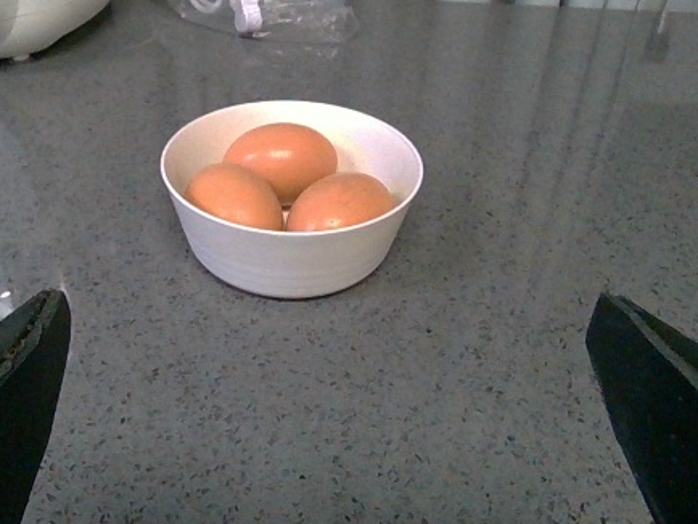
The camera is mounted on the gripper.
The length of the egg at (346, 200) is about 4.4 centimeters.
